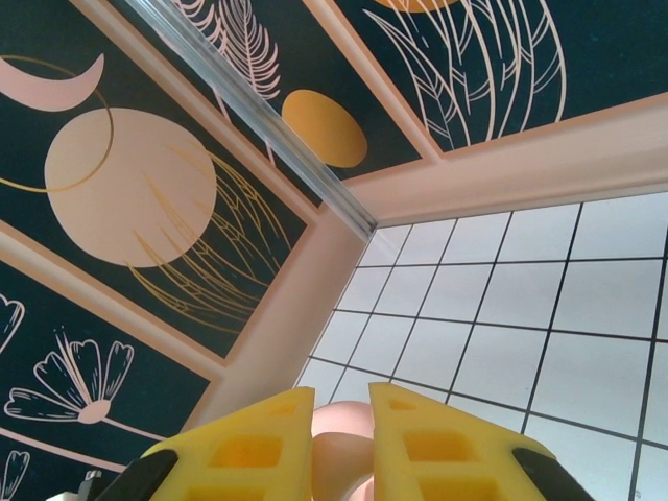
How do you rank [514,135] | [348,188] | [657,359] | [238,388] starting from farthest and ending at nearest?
1. [348,188]
2. [238,388]
3. [514,135]
4. [657,359]

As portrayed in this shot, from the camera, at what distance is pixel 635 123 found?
0.48 metres

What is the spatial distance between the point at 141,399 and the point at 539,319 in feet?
1.92

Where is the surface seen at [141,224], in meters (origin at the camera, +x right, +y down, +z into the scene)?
(-0.305, -0.048, 0.652)

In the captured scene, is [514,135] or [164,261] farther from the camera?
[164,261]

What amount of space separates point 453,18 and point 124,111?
0.50 m

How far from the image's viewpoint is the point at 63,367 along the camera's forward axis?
57.8 cm

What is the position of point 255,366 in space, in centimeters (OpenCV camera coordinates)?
(-14.4, 20.5, 75.5)

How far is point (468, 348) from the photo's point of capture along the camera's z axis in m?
0.54

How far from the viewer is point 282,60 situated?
0.65m

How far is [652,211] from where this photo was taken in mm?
484

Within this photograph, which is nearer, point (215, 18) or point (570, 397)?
point (570, 397)

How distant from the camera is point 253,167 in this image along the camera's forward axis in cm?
77.8

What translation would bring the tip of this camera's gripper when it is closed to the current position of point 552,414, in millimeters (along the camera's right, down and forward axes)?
(223, 130, 328)

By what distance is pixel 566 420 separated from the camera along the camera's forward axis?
0.41m

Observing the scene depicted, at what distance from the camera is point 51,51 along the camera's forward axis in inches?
23.08

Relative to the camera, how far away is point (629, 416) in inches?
14.84

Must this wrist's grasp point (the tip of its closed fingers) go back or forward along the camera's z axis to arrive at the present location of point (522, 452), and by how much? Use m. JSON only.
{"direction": "back", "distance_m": 0.032}

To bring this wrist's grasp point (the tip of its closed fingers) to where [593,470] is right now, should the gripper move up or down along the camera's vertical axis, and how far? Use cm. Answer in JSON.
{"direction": "down", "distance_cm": 16.1}

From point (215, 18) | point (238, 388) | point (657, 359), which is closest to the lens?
point (657, 359)

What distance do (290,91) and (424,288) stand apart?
1.320 feet

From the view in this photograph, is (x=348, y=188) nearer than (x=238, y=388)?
No

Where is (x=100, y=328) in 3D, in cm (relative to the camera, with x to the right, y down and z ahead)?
(-34.8, 10.9, 61.0)

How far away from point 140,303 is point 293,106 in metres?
0.42

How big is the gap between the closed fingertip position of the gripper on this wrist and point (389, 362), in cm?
54.3

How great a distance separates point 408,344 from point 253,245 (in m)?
0.34

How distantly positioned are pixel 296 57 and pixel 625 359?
1.919 ft
